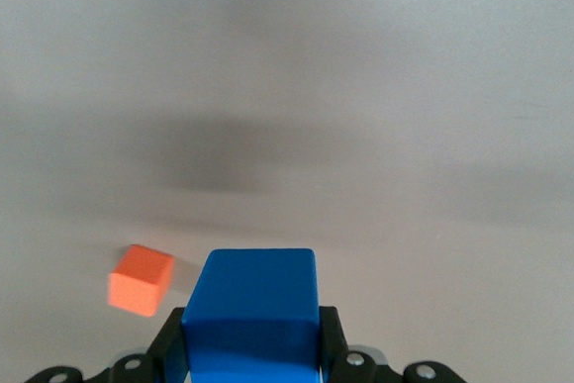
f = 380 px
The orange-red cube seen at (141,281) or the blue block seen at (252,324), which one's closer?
The blue block
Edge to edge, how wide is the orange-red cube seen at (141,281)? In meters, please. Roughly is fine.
Around 0.06 m
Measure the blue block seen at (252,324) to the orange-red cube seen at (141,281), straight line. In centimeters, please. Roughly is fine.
Around 30 cm
